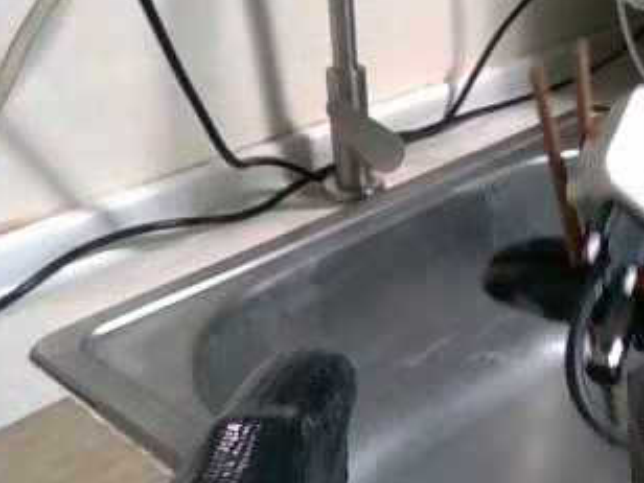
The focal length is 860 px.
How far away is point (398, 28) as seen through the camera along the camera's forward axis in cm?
69.2

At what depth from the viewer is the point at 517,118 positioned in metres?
0.74

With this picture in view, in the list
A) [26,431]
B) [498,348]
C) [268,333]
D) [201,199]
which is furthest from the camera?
[498,348]

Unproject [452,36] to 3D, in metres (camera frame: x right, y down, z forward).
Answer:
(0.114, -0.175, 0.735)

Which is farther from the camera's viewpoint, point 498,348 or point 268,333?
point 498,348

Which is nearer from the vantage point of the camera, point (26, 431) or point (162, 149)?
point (26, 431)

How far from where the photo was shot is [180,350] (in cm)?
45.1

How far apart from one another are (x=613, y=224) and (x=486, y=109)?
443mm

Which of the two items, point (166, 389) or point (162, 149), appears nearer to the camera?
point (166, 389)

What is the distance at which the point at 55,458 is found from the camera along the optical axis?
0.37 meters

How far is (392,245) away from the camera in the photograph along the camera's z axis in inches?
23.26

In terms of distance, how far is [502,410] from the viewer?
655 mm

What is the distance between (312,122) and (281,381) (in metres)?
0.58

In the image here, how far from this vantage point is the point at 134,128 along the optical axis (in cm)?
56.1

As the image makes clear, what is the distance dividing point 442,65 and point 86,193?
335mm

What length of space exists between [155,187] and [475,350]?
0.922 ft

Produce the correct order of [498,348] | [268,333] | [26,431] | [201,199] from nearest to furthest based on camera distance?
[26,431]
[268,333]
[201,199]
[498,348]

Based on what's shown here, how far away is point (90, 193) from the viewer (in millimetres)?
553

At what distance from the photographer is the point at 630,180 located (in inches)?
12.73

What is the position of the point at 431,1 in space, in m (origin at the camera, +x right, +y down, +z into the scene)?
(0.092, -0.197, 0.708)

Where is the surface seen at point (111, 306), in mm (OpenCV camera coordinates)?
(-117, 38, 488)

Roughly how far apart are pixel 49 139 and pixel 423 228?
25.3cm

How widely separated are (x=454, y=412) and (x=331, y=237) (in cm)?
18.5
